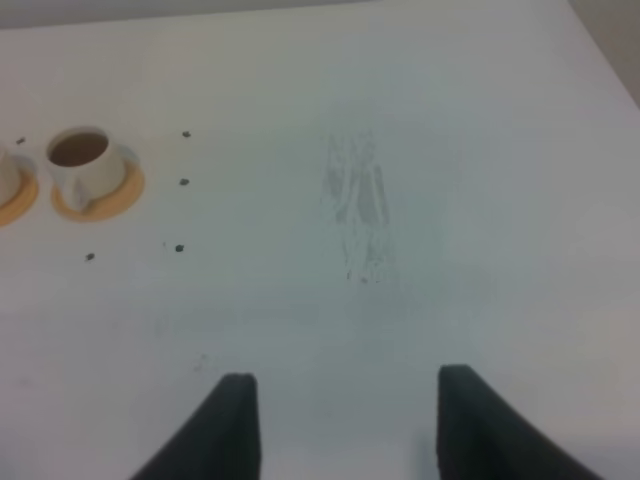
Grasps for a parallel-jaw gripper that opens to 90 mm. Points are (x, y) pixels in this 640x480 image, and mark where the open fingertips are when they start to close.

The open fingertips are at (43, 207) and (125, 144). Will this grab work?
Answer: Yes

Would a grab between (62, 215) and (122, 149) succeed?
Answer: Yes

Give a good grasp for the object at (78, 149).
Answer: [[43, 193], [137, 159]]

